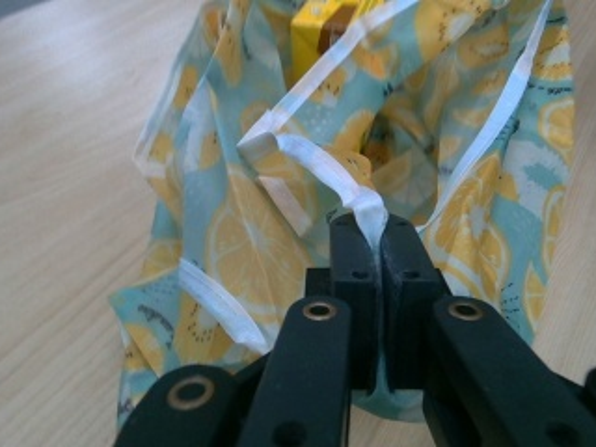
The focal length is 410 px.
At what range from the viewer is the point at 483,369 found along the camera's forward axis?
5.5cm

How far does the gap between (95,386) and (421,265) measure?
185mm

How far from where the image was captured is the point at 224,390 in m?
0.058

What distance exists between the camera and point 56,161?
0.988 feet

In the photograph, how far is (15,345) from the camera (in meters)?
0.216

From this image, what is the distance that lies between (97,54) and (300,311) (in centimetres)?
40.7

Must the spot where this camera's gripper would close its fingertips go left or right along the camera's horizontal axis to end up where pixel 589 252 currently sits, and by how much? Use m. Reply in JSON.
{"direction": "right", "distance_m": 0.161}

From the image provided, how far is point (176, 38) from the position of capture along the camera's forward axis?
40.4 centimetres

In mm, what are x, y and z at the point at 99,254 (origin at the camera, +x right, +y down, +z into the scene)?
(-118, 18, 249)

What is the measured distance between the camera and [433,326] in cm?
7.0

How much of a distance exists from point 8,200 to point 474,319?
12.11 inches

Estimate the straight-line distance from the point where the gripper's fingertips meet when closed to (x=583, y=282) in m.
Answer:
0.186

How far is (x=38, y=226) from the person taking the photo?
0.868 feet

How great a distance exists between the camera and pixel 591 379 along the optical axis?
0.179 feet

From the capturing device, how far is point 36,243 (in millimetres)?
257

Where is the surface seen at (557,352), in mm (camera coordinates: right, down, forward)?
(135, 67, 199)

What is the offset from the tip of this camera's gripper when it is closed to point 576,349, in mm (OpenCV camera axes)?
(127, 58, 86)

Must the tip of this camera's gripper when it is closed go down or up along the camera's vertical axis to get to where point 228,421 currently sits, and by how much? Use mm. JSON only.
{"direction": "down", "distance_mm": 19}

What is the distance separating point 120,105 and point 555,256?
0.340 meters

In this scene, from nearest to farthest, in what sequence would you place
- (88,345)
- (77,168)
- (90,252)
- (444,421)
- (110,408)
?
(444,421) < (110,408) < (88,345) < (90,252) < (77,168)

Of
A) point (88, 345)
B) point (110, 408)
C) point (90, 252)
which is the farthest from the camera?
point (90, 252)

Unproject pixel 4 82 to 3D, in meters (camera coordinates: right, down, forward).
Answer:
(-0.252, -0.121, 0.365)

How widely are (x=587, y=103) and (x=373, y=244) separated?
0.332 m

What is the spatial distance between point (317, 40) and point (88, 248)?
0.180m

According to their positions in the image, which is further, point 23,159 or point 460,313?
point 23,159

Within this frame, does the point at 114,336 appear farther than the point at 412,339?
Yes

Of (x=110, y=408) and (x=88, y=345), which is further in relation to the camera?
(x=88, y=345)
